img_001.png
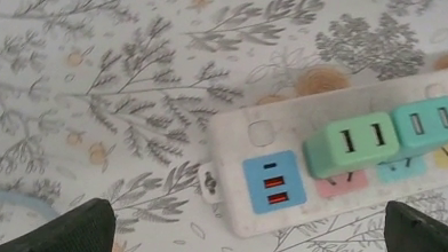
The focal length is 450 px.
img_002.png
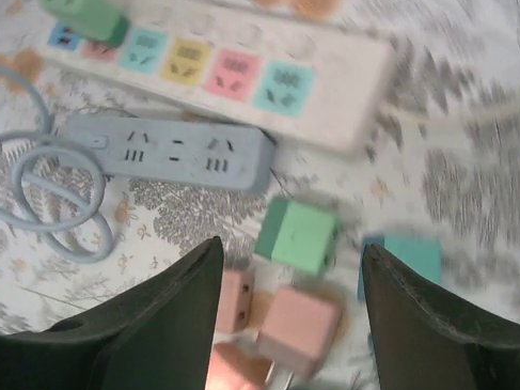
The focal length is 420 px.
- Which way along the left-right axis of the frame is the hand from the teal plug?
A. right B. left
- A
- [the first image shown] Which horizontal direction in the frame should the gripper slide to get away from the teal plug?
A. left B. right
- A
